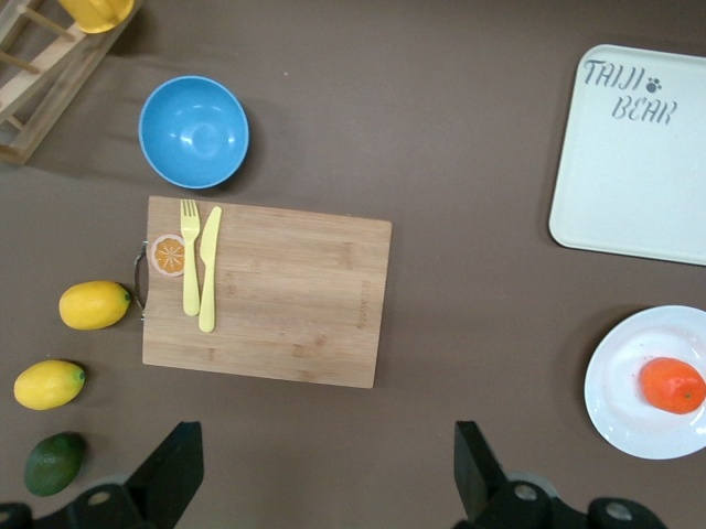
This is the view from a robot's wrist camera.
Query: Relative to the orange at x=673, y=386, is steering to the left a move away from or toward it?
Result: away from
Query: Ignoring the half of the frame that the orange at x=673, y=386 is in, which half remains to look at, left or right?
Result: left
